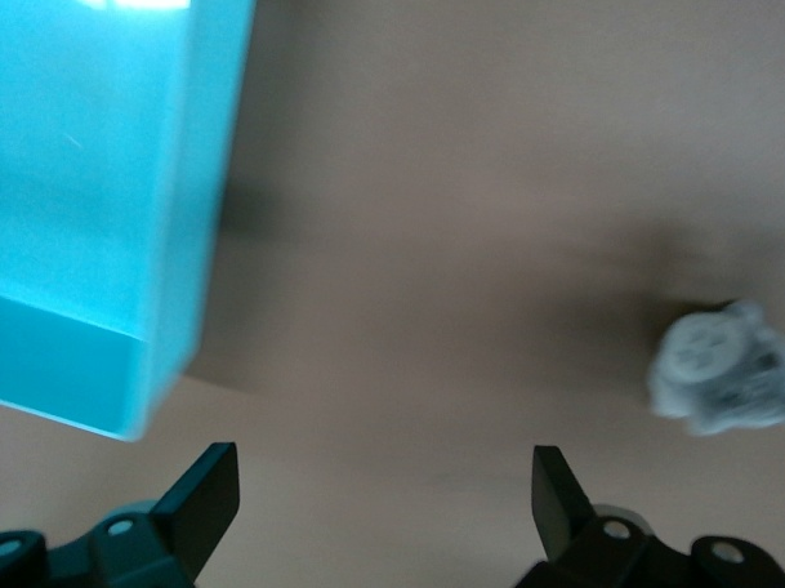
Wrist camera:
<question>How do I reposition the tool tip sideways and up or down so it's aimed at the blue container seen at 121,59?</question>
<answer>Just 19.3 centimeters left and 20.1 centimeters up.</answer>
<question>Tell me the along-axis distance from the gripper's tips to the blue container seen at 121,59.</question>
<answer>Approximately 19.5 centimeters.</answer>
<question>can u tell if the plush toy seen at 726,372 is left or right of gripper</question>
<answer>I'd say right.</answer>
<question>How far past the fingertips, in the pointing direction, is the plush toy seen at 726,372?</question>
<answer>17.5 centimeters along the approach axis.</answer>
